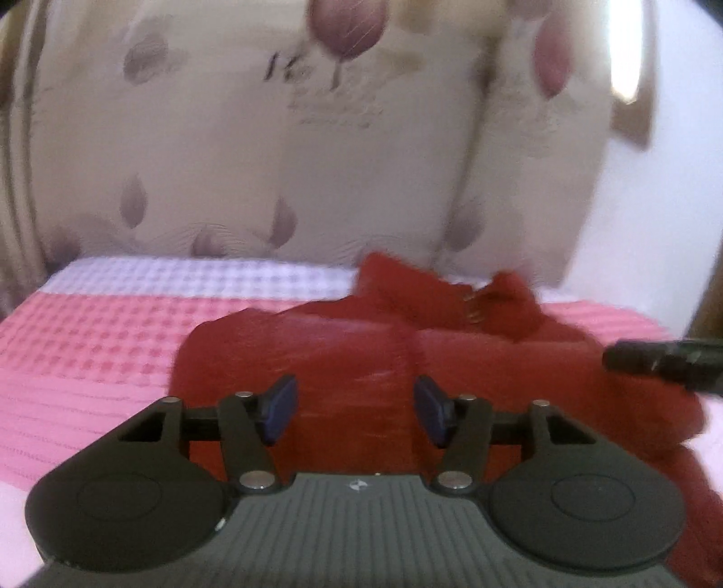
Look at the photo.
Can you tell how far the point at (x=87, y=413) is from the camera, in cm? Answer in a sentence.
Relative to the camera, the point at (x=87, y=413) sits at a depth of 22.3 centimetres.
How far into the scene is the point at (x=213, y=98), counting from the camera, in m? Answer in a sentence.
The depth of the point at (x=213, y=98) is 0.356 metres.
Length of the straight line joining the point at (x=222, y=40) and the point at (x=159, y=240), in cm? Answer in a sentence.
A straight line from the point at (x=222, y=40) to the point at (x=159, y=240) would be 32.6 centimetres long.
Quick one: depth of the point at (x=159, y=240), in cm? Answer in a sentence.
From where the picture was taken, the point at (x=159, y=240) is about 47.5 centimetres away.
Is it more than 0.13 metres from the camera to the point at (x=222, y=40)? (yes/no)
yes
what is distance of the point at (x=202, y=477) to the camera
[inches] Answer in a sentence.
The camera sees the point at (x=202, y=477) at a depth of 2.2 inches.
